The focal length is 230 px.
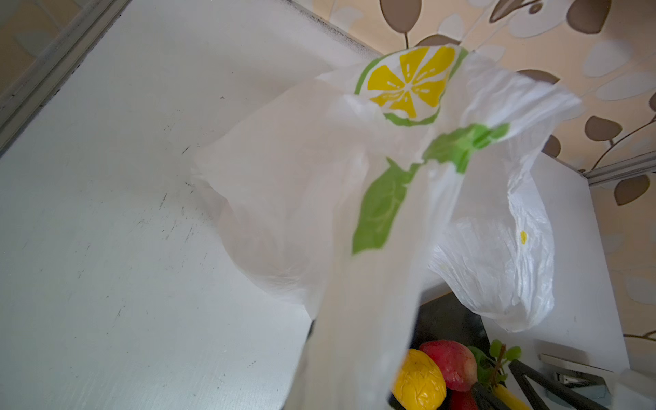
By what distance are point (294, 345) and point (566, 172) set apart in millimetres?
822

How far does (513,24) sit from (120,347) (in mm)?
728

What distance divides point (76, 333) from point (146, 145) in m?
0.20

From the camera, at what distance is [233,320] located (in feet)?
0.87

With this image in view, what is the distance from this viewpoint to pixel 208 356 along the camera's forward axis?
0.25 meters

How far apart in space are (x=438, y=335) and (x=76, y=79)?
57.2 centimetres

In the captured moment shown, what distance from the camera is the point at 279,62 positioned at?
15.33 inches

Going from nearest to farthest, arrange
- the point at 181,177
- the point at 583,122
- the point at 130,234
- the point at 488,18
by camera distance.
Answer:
1. the point at 130,234
2. the point at 181,177
3. the point at 488,18
4. the point at 583,122

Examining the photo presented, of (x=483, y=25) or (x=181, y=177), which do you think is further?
(x=483, y=25)

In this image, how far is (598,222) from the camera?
2.132 feet

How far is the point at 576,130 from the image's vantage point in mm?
573

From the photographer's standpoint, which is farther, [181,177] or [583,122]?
[583,122]

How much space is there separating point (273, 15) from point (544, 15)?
47.7 cm

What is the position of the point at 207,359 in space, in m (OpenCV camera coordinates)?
(-0.129, 0.156, 0.246)

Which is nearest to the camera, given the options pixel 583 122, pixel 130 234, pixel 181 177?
pixel 130 234

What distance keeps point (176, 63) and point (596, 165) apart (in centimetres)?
104.5

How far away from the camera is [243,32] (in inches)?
14.97

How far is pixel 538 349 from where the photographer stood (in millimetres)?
417

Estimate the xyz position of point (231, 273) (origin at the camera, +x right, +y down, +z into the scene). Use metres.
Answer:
(-0.116, 0.078, 0.276)

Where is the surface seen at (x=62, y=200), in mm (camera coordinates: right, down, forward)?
(-279, -4, 240)

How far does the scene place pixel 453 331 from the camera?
348mm

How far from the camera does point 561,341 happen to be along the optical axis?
17.39 inches

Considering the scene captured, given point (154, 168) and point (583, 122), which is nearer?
point (154, 168)
